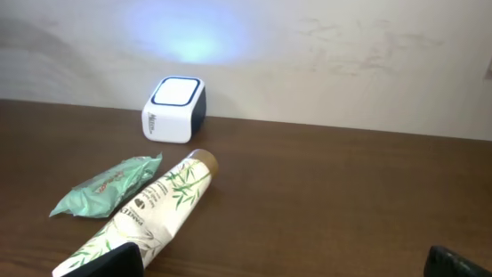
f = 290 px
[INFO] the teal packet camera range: 0.325 m
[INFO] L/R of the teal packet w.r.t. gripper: Left
